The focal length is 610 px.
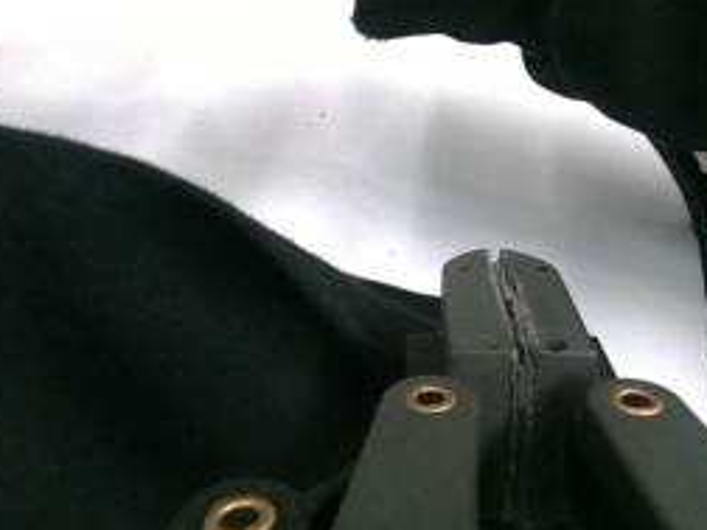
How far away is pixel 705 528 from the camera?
0.051 metres

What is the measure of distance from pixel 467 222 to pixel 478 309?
0.439 ft

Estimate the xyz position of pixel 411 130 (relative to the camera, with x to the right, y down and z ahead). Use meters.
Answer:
(0.025, -0.057, 0.256)

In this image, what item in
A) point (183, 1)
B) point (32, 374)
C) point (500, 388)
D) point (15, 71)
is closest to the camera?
point (500, 388)

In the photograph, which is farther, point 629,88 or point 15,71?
point 15,71

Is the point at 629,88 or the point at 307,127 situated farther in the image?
the point at 307,127

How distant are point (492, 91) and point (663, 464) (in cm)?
24.5

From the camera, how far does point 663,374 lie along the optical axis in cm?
19.8

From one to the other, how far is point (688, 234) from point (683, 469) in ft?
0.701

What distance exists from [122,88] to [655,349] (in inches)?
8.80

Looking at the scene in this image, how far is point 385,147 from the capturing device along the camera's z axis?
0.248 metres

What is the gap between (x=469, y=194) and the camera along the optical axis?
0.238 m

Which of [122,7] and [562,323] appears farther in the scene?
[122,7]

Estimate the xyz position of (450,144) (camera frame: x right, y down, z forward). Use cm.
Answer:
(4.1, -5.1, 25.4)

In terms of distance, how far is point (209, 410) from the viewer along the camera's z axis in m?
0.167

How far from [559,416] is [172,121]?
201 millimetres

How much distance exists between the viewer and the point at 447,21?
179mm

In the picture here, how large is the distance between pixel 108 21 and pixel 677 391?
0.884 feet

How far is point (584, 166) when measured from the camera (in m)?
0.256

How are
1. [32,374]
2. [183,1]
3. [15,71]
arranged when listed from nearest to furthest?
[32,374] < [15,71] < [183,1]

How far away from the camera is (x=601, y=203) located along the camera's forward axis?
244mm

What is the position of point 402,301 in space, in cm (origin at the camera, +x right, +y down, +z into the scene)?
(1.7, 1.2, 20.3)

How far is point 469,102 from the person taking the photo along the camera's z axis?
0.271m
